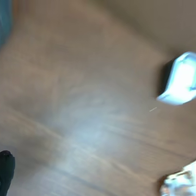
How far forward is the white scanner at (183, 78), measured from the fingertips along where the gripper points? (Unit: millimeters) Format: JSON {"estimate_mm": 383}
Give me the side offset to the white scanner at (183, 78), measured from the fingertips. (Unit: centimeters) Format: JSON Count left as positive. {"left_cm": -21.1}
